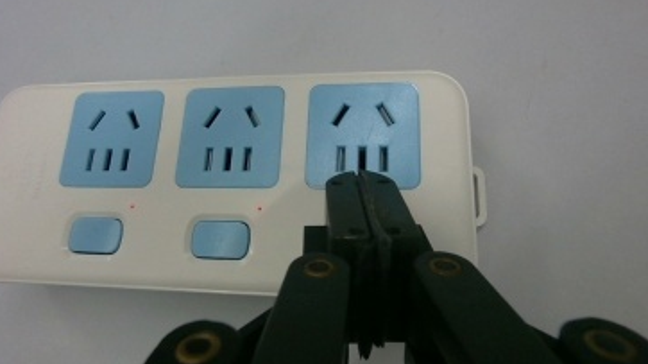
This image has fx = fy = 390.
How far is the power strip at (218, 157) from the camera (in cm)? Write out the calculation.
True size ≈ 6.9 cm
Endpoints: (215, 79), (224, 291)
Size in pixels = √((224 − 215)² + (291 − 79)²) = 212 px
Depth = focal length × true size / size in pixels = 390 × 6.9 / 212 = 12.7 cm
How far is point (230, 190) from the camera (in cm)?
12.0
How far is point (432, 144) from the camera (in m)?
0.12
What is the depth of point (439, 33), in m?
0.16
